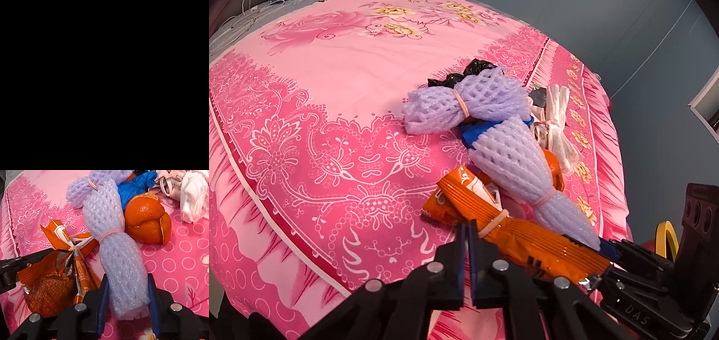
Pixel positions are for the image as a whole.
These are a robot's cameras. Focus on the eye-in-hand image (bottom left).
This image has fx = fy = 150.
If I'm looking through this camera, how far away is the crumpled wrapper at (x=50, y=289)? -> 12.4 cm.
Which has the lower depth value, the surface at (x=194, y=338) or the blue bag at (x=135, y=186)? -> The surface at (x=194, y=338).
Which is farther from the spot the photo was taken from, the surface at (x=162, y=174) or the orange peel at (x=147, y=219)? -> The surface at (x=162, y=174).
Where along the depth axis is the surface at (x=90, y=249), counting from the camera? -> 18.3 cm.
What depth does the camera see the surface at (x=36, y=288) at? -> 11.9 cm.
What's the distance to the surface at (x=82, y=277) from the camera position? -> 13.0 cm.
